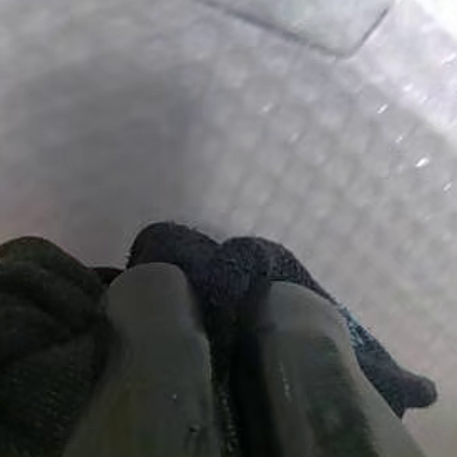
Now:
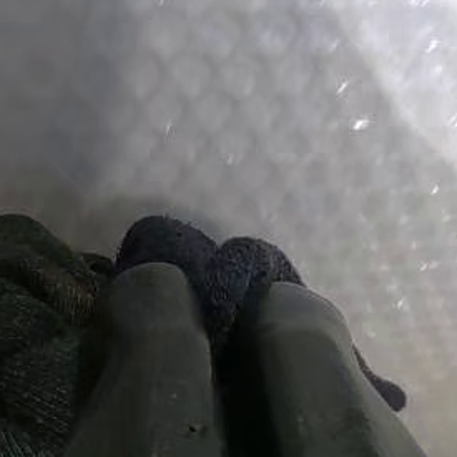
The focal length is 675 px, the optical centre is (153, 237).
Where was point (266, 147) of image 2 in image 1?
[348, 196]
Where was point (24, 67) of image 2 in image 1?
[146, 183]
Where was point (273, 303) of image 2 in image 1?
on the gripper
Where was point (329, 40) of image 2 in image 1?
[378, 106]
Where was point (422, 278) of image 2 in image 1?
out of view
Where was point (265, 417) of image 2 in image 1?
on the gripper
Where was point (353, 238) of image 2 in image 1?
[445, 252]
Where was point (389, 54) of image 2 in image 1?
[432, 103]
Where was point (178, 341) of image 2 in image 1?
on the gripper
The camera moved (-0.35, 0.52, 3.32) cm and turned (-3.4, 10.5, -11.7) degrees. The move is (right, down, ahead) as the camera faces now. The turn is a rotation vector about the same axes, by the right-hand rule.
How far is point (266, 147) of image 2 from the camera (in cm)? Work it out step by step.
In image 1: (348, 196)
Lens distortion: small
With the camera's turn undone = (348, 196) rotated by (3.4, -10.5, 11.7) degrees = (229, 185)
Shift in y = 185 - 147 = 38 px
Pixels from centre = 185 - 237 = -52 px
Depth = (focal length × move down - pixels from centre × move ahead) / shift = (675 × 0.52 - (-52) × 3.32) / 38 = (351 - (-172.64)) / 38 = 523.64 / 38 = 13.8 cm
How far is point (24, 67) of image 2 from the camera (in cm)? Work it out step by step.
In image 1: (146, 183)
Lens distortion: small
With the camera's turn undone = (146, 183) rotated by (3.4, -10.5, 11.7) degrees = (37, 128)
Shift in y = 128 - 67 = 61 px
Pixels from centre = 128 - 237 = -109 px
Depth = (focal length × move down - pixels from centre × move ahead) / shift = (675 × 0.52 - (-109) × 3.32) / 61 = (351 - (-361.88)) / 61 = 712.88 / 61 = 11.7 cm
